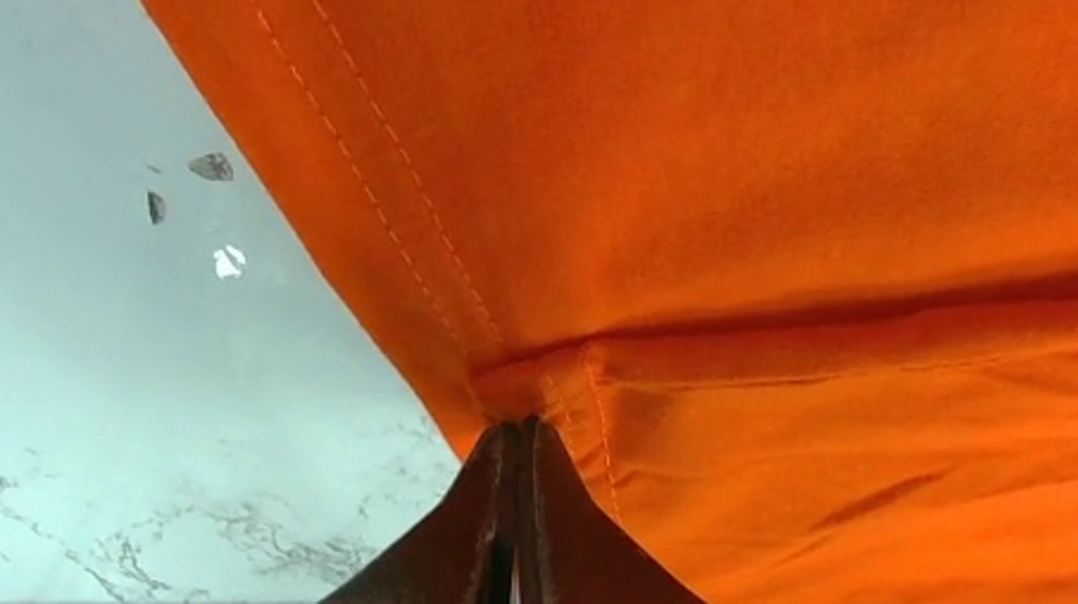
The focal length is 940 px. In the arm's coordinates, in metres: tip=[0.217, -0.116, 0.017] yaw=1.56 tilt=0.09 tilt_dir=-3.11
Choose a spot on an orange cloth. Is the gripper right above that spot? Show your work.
Orange cloth: pixel (786, 122)
Spot straight below the gripper: (517, 405)
Gap right in the image ≈ 0.033 m
Gap up in the image ≈ 0.056 m
Image right, in the arm's axes = (cos(yaw), sin(yaw)) = (cos(1.56), sin(1.56)) = (0.011, 1.000)
Image up, in the arm's axes = (-sin(yaw), cos(yaw)) = (-1.000, 0.011)
Move = gap right * image right + gap up * image up = 0.033 * (0.011, 1.000) + 0.056 * (-1.000, 0.011) = (-0.056, 0.034) m
Target = tip + move = (0.217, -0.116) + (-0.056, 0.034) = (0.161, -0.082) m
Length of the move = sqrt((-0.056)^2 + 0.034^2) = 0.066 m
Lined up (within 0.02 m)? 0.066 >= 0.02, so no
